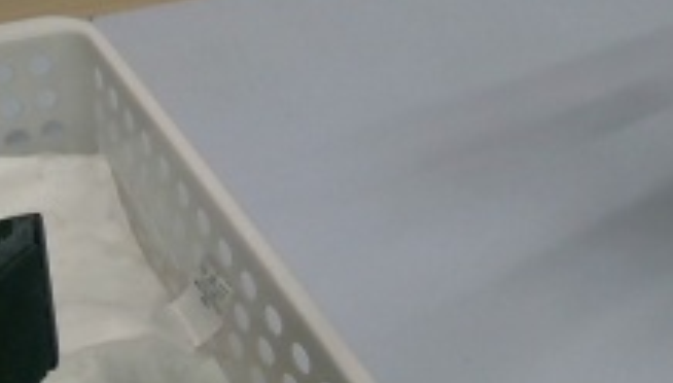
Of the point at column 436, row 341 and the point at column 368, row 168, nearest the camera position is the point at column 436, row 341.
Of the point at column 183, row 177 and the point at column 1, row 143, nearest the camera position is the point at column 183, row 177.
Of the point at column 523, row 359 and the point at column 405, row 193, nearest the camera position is the point at column 523, row 359.
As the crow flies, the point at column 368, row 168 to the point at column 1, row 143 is 6.6 in.
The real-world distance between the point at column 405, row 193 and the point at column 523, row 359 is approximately 3.9 in.
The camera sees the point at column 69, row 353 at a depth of 8.2 in.
